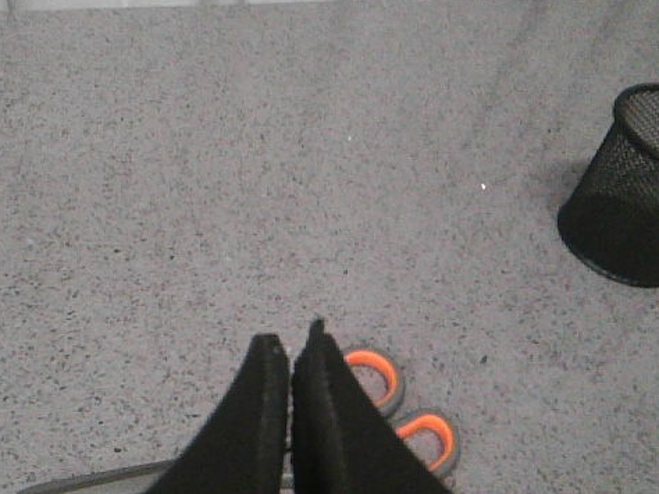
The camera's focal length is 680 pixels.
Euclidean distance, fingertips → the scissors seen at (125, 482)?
Around 21.7 centimeters.
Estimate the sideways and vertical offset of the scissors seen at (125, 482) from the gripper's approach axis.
7.1 centimeters left, then 15.1 centimeters down.
